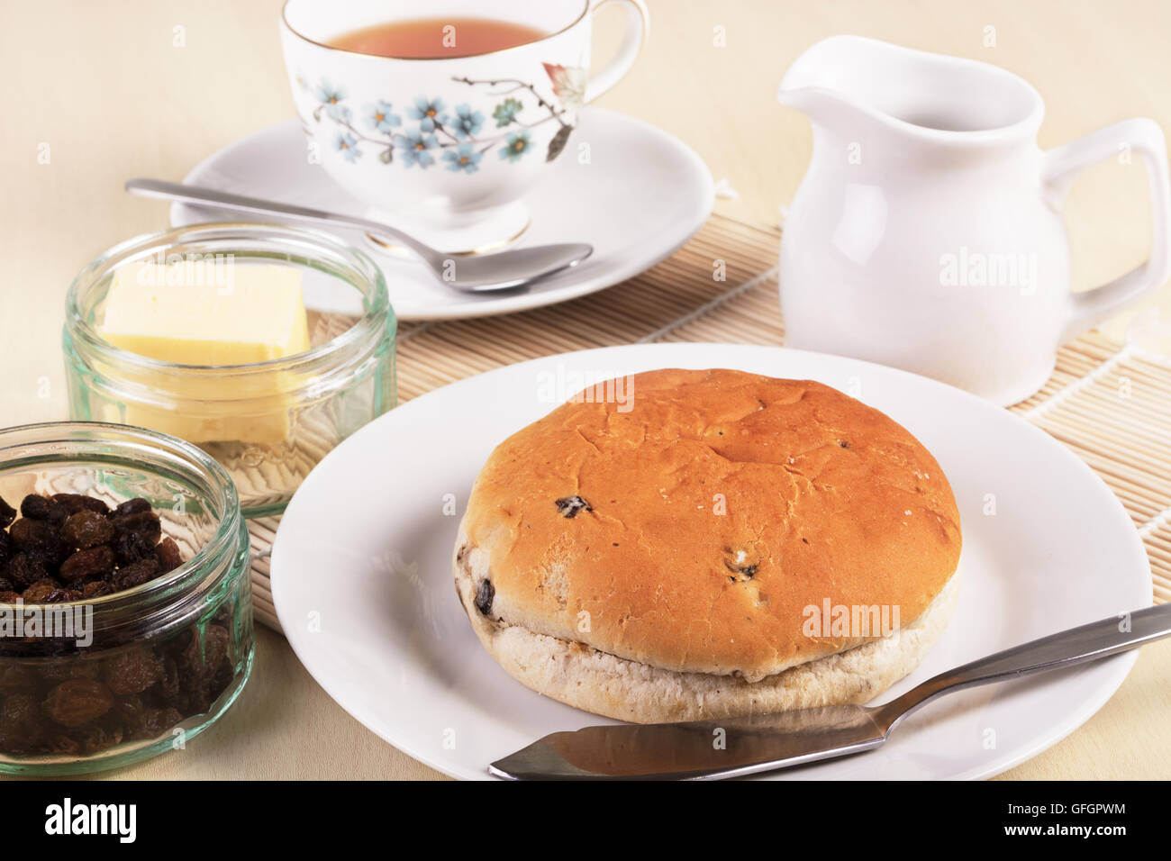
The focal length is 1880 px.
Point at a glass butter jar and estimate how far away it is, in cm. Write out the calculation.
Position in the image: (250, 394)
Edges: (63, 347), (394, 366)
Size in pixels = sqrt((394 - 63)^2 + (366 - 347)^2) = 332 px
Physical size: about 7.8 cm
Depth = focal length * physical size / size in pixels = 1880 * 7.8 / 332 = 44.2 cm
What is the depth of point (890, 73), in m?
0.470
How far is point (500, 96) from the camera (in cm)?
49.9
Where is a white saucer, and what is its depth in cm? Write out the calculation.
Position in the image: (565, 206)
Edges: (176, 206), (710, 211)
Size in pixels = sqrt((710 - 176)^2 + (211 - 206)^2) = 534 px
Physical size: about 15.8 cm
Depth = focal length * physical size / size in pixels = 1880 * 15.8 / 534 = 55.6 cm
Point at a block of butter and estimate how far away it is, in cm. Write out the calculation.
Position in the image: (210, 339)
Edges: (123, 266), (289, 418)
Size in pixels = sqrt((289 - 123)^2 + (418 - 266)^2) = 225 px
Physical size: about 5.3 cm
Depth = focal length * physical size / size in pixels = 1880 * 5.3 / 225 = 44.3 cm
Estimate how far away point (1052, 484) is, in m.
0.415
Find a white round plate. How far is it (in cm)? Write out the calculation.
Position in the image: (483, 717)
Edges: (272, 562), (1150, 576)
Size in pixels = sqrt((1150 - 272)^2 + (576 - 562)^2) = 878 px
Physical size: about 18.7 cm
Depth = focal length * physical size / size in pixels = 1880 * 18.7 / 878 = 40.0 cm
